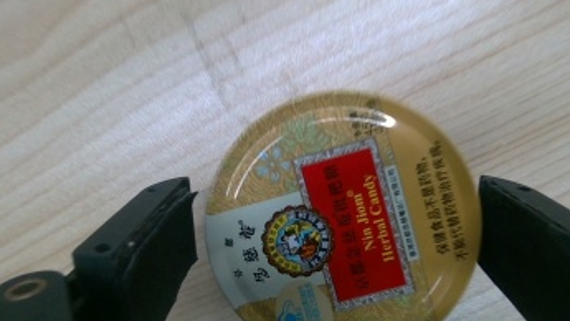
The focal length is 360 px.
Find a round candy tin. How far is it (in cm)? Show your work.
Location: (342, 215)
Opposite edges: (207, 226), (479, 226)
Size in the image = 479 - 207 = 272 px
Actual size ≈ 6.9 cm
Distance = focal length * actual size / size in the image = 360 * 6.9 / 272 = 9.1 cm
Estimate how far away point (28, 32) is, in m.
0.114
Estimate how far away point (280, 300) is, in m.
0.091
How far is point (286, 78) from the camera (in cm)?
11.3
